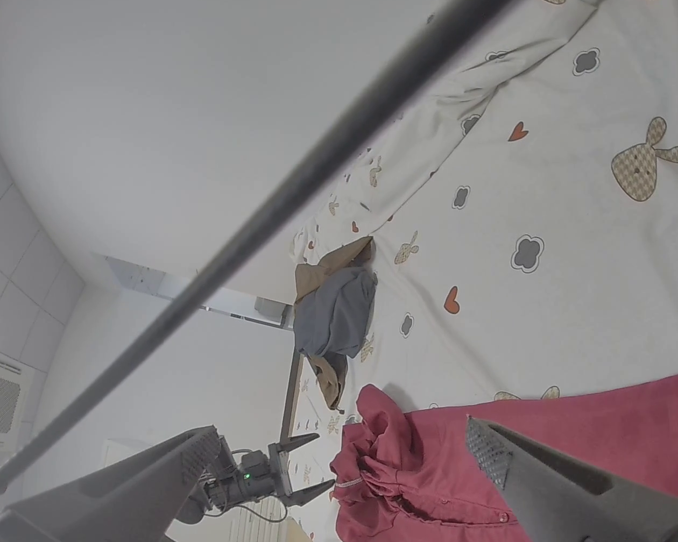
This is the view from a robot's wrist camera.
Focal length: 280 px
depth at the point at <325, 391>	79.5 centimetres
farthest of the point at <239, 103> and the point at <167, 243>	The point at <167, 243>
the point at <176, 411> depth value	264.1 centimetres
